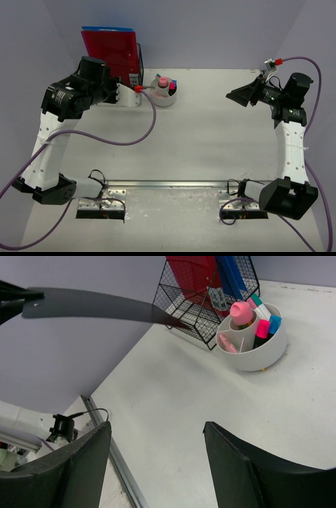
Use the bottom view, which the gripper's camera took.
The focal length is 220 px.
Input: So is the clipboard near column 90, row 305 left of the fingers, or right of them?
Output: Left.
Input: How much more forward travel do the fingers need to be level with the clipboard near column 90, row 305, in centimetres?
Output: Approximately 30.5 centimetres.
